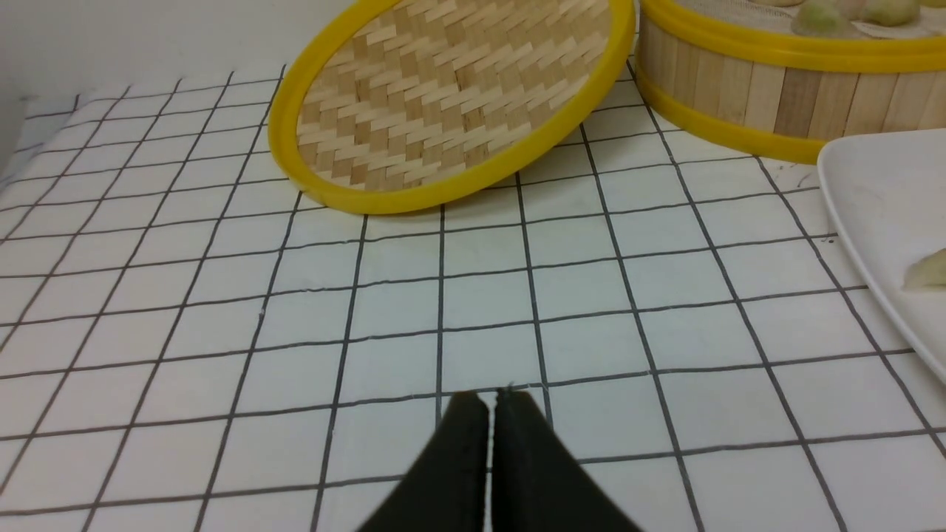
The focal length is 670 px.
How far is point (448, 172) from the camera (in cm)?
40.0
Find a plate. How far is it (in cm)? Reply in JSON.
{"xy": [879, 199], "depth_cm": 35.5}
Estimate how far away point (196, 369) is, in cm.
32.5
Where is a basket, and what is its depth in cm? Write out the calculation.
Pixel: (746, 97)
Opposite edges: (778, 159), (799, 35)
Apparent span = sqrt((799 - 778)**2 + (159 - 35)**2) = 126 px
Real span ~ 7.3 cm
Distance = focal length * real span / apparent span = 670 * 7.3 / 126 = 38.8 cm
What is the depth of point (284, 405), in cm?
30.3
